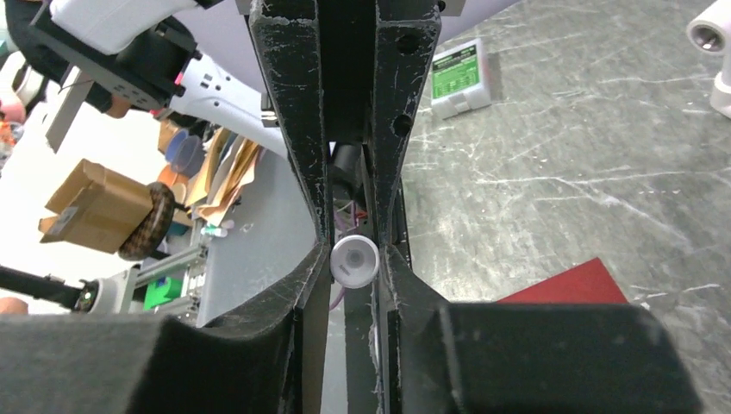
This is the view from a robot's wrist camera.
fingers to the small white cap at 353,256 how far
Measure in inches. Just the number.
0.2

